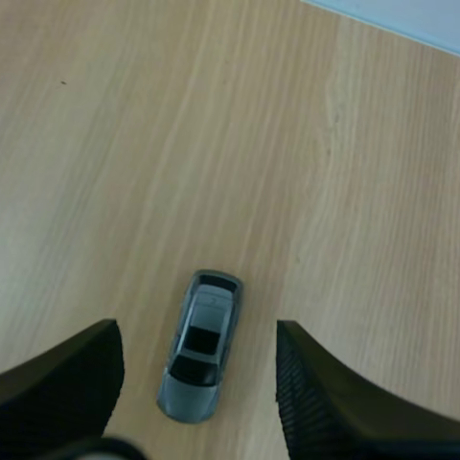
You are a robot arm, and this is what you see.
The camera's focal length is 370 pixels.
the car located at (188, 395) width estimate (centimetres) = 2.5
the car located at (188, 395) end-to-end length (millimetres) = 67
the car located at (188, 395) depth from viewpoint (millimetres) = 160
